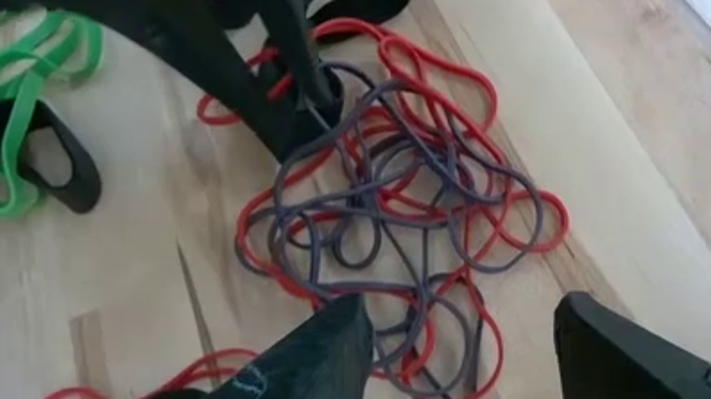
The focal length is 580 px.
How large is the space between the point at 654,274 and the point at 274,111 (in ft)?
0.459

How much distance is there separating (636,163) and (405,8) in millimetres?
117

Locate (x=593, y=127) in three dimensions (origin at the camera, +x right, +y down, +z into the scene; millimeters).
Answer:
(91, -27, 215)

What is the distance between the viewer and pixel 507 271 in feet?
0.647

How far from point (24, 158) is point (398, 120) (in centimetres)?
14.6

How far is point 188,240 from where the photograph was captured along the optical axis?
8.75 inches

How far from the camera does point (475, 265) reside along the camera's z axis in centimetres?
19.7

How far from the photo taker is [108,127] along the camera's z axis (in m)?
0.251

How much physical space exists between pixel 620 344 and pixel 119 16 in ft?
0.497

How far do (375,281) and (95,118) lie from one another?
13.9cm

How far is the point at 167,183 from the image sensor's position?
235mm

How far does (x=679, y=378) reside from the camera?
2.64 inches

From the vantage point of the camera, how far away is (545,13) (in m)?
0.241

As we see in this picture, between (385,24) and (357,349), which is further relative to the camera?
(385,24)

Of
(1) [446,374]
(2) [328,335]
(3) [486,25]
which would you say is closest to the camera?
(2) [328,335]

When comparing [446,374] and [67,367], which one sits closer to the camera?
[446,374]

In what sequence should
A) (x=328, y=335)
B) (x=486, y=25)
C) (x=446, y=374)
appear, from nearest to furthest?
(x=328, y=335)
(x=446, y=374)
(x=486, y=25)

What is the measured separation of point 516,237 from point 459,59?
81 mm

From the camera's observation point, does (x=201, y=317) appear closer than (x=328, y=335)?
No

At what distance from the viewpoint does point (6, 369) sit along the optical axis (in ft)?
0.696

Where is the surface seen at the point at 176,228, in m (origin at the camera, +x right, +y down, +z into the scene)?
(-0.066, 0.011, 0.225)

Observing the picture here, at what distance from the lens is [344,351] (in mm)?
82

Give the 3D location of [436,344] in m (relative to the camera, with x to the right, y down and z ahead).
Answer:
(0.027, 0.048, 0.190)
